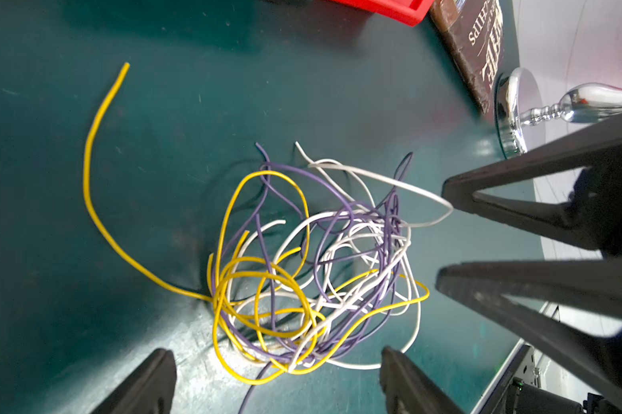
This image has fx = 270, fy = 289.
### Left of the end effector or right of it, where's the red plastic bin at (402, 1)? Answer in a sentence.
The red plastic bin at (402, 1) lies to the gripper's right.

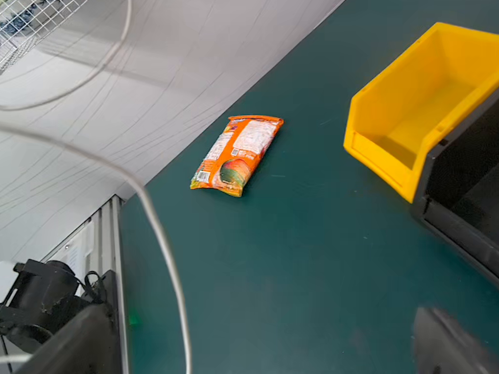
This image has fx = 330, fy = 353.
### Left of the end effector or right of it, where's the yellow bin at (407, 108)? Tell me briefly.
The yellow bin at (407, 108) lies to the gripper's right.

